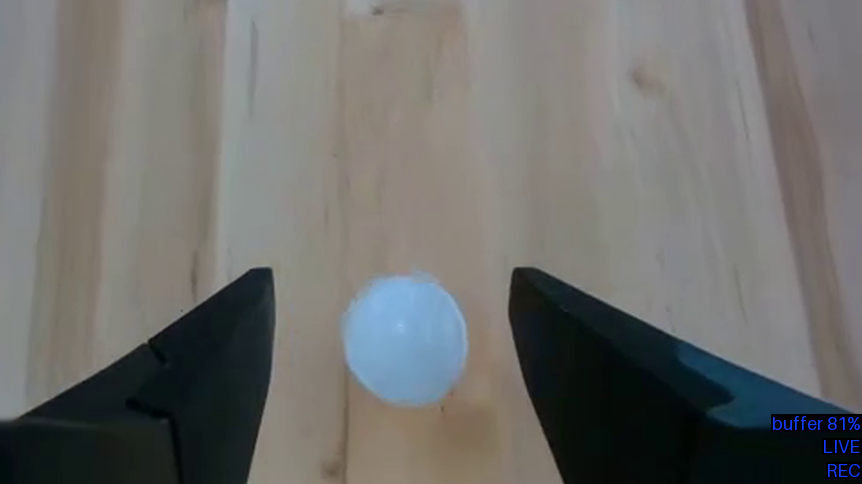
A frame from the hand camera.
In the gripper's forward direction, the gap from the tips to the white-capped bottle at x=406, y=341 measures 7 millimeters.
